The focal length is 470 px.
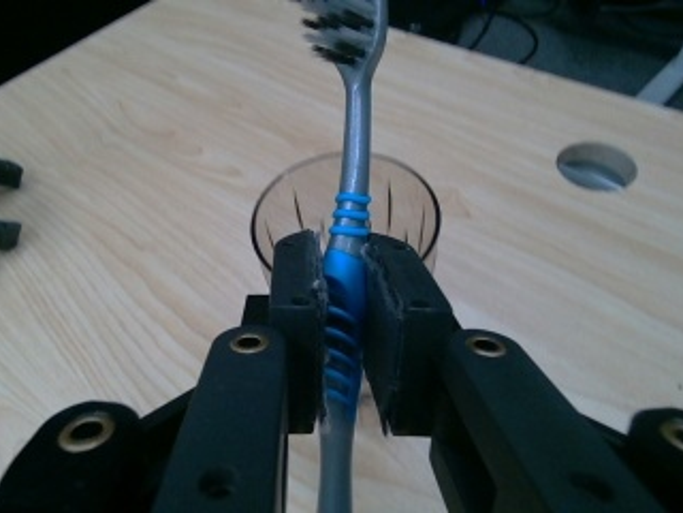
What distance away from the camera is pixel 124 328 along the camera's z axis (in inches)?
11.17

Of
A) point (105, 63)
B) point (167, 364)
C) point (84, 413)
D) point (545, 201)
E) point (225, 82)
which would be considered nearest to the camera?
point (84, 413)

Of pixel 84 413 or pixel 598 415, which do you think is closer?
pixel 84 413

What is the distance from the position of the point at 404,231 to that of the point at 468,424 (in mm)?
152

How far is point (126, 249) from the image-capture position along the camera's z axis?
1.066ft

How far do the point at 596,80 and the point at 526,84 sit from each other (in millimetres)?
1273

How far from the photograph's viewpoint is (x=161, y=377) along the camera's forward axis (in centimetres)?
26.2

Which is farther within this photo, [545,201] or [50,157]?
[50,157]

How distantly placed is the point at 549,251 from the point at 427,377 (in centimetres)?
24.4

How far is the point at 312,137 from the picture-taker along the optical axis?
0.382 metres

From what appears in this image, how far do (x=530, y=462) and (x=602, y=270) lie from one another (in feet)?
0.876

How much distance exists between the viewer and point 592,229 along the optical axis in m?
0.303

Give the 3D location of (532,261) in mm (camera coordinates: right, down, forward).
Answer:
(115, 3, 292)

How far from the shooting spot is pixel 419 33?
1.630 m

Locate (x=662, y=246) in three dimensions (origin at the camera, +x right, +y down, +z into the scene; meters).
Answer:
(0.190, -0.006, 0.291)

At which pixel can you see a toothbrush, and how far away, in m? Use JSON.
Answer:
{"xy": [348, 214], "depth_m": 0.101}

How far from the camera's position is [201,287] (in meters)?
0.298

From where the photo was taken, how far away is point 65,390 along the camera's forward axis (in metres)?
0.261
